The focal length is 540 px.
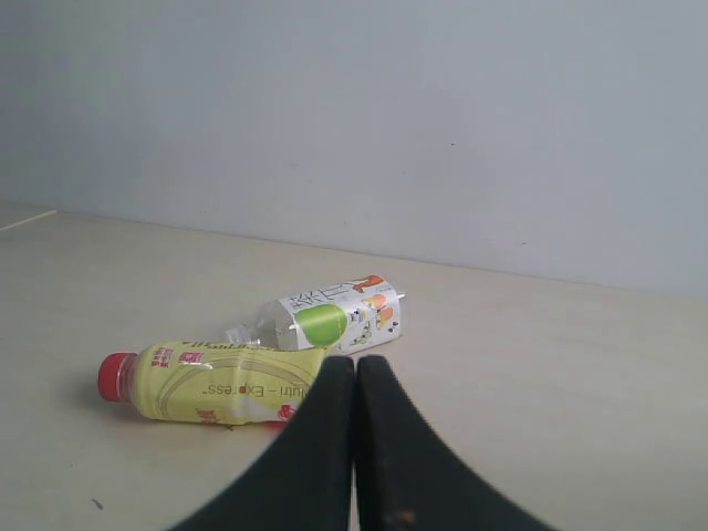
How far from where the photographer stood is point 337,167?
762mm

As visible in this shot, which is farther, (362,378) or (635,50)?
(635,50)

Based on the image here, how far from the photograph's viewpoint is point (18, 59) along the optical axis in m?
0.94

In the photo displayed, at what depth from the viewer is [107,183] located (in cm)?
96.7

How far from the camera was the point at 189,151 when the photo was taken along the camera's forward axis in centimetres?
86.3

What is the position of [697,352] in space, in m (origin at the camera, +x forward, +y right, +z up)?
(0.529, 0.331, -0.104)

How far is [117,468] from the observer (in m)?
0.42

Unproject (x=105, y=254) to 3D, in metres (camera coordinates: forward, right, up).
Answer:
(0.826, -0.371, -0.016)

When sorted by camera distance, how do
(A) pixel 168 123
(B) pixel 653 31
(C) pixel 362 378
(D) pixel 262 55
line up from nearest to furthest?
(C) pixel 362 378 → (B) pixel 653 31 → (D) pixel 262 55 → (A) pixel 168 123

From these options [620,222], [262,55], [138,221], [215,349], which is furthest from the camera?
[138,221]

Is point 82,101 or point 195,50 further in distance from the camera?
point 82,101

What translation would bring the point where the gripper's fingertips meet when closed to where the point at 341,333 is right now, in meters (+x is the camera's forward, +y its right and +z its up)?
(0.395, -0.010, -0.053)

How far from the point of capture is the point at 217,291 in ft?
2.29

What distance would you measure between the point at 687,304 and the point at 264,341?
468mm

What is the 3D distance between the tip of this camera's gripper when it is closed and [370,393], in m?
0.02

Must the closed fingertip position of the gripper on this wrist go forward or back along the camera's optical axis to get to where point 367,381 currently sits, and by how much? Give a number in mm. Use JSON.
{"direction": "back", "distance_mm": 18}

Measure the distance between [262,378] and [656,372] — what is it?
356mm

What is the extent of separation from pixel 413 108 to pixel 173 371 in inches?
16.78

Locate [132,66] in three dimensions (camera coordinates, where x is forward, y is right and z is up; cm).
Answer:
(84.3, -33.8, 27.2)

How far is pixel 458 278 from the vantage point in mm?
701

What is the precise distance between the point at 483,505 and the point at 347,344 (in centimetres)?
46.7

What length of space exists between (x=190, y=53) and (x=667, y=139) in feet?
2.05

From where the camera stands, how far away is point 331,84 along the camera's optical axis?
717mm

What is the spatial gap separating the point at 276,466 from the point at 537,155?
2.052ft

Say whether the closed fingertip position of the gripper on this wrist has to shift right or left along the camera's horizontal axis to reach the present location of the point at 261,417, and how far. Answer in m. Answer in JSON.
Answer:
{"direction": "left", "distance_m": 0.072}

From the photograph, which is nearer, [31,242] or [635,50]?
[635,50]

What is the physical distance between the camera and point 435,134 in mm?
684
